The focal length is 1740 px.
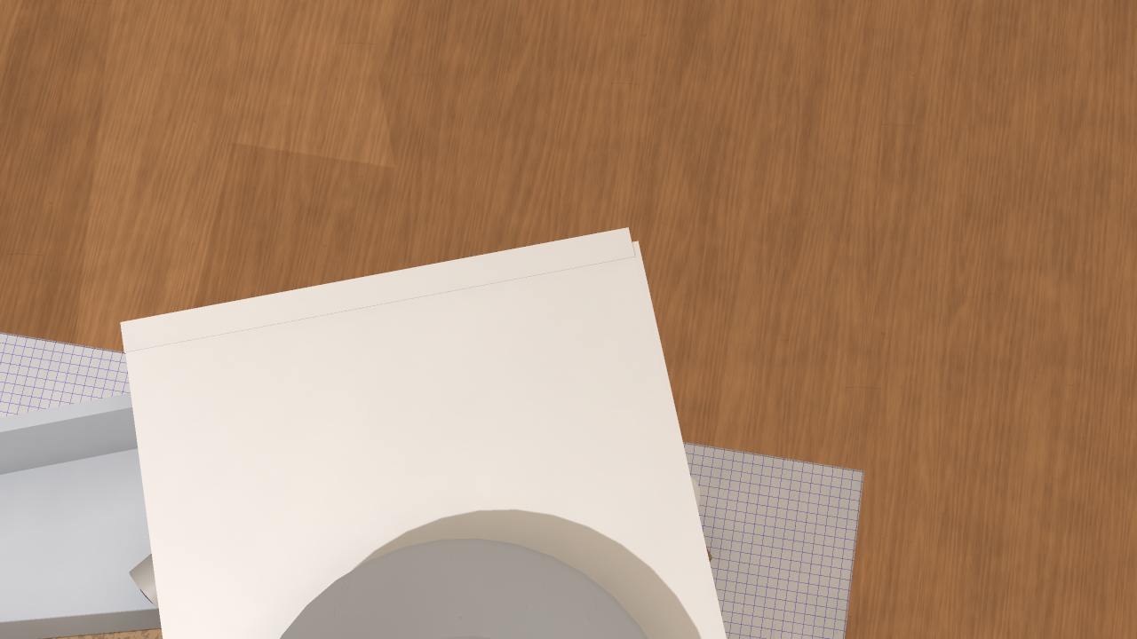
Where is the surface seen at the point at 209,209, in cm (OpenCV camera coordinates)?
(-46.0, -14.0, 222.1)

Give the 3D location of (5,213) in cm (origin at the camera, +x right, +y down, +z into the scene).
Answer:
(-71.9, -13.6, 221.9)

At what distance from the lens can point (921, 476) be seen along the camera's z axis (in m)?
2.124

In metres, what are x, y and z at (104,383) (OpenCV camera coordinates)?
(-0.386, 0.054, 1.443)

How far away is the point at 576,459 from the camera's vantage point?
2.887ft

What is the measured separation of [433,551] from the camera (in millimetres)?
843

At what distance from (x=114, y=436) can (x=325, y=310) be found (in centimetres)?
16.4

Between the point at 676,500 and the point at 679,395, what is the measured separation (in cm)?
128.1

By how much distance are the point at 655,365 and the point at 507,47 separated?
4.755ft

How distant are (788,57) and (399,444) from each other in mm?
1507

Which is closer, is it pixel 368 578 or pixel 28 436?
pixel 368 578

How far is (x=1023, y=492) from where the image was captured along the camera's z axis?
2119mm

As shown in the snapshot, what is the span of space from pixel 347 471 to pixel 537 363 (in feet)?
0.365

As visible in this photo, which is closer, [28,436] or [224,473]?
[224,473]

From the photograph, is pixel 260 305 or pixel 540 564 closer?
pixel 540 564

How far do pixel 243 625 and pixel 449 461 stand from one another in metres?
0.129

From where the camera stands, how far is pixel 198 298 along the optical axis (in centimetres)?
218.7

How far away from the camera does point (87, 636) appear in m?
0.955

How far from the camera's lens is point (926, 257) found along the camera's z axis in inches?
86.80

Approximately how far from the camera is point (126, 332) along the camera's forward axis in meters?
0.898

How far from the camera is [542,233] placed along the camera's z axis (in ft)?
7.259
